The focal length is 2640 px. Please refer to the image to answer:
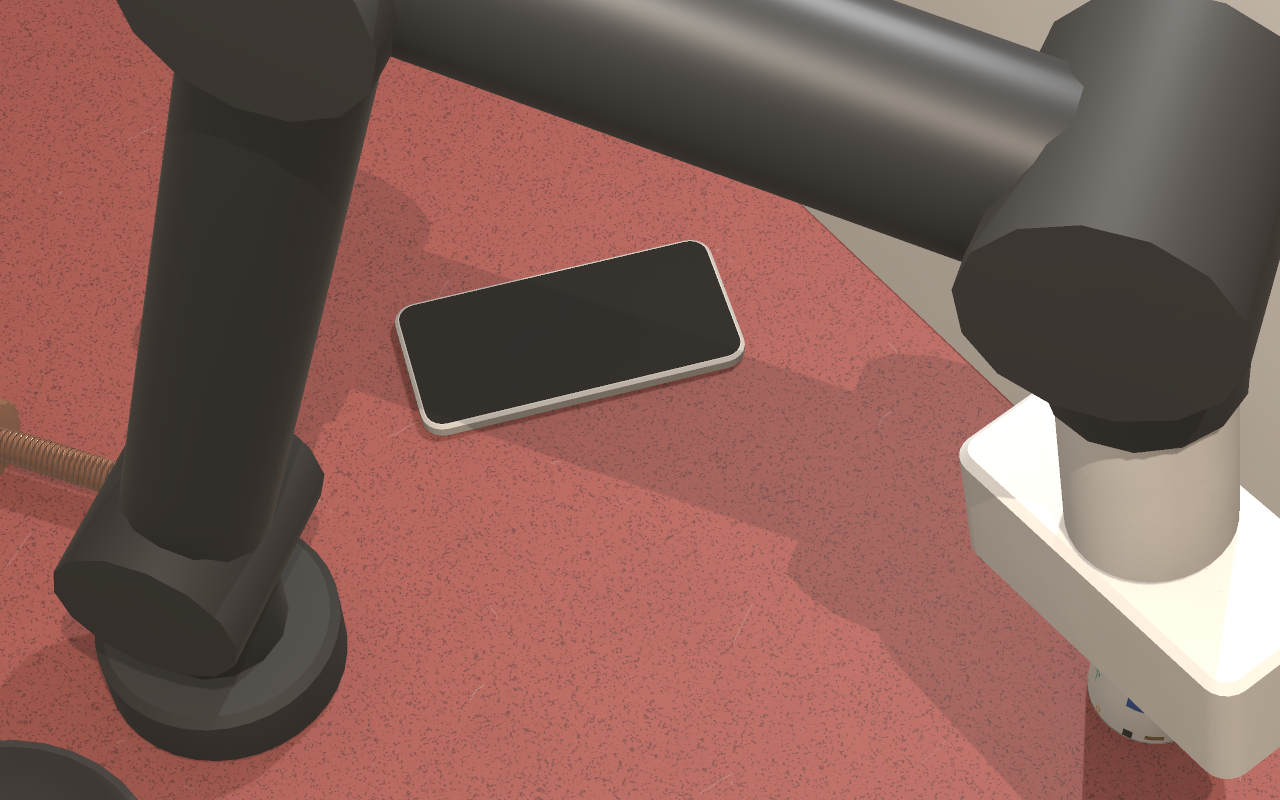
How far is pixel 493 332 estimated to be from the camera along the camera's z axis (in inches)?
48.35

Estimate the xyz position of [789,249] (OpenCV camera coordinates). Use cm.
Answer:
(7.1, -7.2, 126.3)

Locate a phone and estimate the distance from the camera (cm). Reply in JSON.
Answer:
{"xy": [568, 337], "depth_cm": 122.5}

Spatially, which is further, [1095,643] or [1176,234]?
[1095,643]

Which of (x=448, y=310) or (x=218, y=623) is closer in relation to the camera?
(x=218, y=623)

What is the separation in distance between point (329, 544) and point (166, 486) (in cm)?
21.1

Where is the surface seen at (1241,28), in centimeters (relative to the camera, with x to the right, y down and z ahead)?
(15.9, -9.8, 69.8)

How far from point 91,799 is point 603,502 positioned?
0.865 feet

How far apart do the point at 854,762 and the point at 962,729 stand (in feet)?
0.159

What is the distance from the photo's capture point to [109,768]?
1.111 m

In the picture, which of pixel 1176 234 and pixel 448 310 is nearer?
pixel 1176 234

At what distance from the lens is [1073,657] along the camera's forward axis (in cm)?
113.1

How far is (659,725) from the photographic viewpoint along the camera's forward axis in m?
1.117

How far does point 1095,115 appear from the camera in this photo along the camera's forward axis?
682mm

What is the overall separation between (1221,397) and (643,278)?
0.575 meters

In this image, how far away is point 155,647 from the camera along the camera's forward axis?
1052 mm

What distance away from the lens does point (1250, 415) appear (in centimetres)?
134.1

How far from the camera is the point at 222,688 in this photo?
109.2cm
